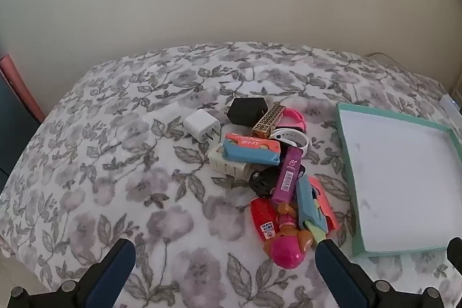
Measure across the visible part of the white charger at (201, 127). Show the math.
Real size ≈ 4.3 cm
Endpoints: (193, 136), (213, 116)
Apparent size = √((213 − 193)² + (136 − 116)²) = 28 px
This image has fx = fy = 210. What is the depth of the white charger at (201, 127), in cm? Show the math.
Depth = focal length × real size / apparent size = 210 × 4.3 / 28 = 32.2 cm
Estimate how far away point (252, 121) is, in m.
0.303
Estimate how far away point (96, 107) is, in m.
0.451
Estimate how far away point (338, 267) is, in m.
0.079
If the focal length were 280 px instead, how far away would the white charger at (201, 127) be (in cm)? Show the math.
Depth = focal length × real size / apparent size = 280 × 4.3 / 28 = 43.0 cm
